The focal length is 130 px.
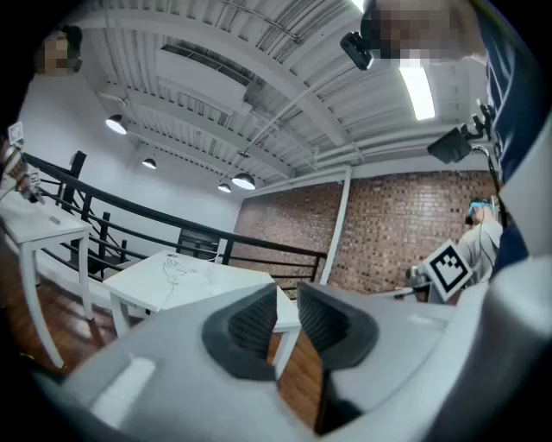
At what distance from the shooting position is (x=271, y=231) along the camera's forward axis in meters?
3.512

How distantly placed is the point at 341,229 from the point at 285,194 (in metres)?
1.984

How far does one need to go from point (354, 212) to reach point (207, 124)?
10.714 feet

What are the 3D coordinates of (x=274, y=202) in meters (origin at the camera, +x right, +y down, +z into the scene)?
(-0.165, -0.536, 3.823)

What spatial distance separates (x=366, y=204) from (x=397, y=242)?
0.699 meters

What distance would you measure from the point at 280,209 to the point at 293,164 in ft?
4.082

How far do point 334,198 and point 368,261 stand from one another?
4.063 ft

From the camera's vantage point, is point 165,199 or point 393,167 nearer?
point 393,167

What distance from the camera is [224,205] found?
18.298 ft

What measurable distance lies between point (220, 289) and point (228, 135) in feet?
9.722

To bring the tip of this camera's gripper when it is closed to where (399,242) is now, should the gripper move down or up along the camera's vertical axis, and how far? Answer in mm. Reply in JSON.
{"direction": "down", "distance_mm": 213}

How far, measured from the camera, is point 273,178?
4410 millimetres

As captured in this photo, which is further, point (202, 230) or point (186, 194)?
point (186, 194)

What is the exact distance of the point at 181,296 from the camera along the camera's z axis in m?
0.360

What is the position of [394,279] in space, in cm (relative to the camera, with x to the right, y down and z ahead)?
(135.9, 70.1, 116.8)

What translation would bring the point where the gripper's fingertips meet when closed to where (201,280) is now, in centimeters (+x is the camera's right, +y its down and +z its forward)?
(-38.6, 23.8, 42.4)

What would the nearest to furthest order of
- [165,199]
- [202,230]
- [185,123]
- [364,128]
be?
[202,230] → [364,128] → [185,123] → [165,199]

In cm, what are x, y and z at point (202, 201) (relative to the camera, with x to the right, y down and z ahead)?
(-330.4, -80.0, 498.8)

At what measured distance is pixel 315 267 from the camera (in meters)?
1.920

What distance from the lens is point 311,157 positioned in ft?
8.145

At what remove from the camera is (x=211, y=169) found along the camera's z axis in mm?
5078

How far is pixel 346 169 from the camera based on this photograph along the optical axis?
1.971 meters

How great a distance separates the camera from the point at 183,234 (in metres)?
4.649

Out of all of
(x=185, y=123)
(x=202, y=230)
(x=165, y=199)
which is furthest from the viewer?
(x=165, y=199)

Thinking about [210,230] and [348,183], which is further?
[348,183]

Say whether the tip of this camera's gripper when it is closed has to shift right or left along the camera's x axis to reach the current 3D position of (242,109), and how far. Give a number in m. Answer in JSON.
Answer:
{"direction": "left", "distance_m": 0.533}

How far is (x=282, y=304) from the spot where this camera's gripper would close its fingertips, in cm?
55.8
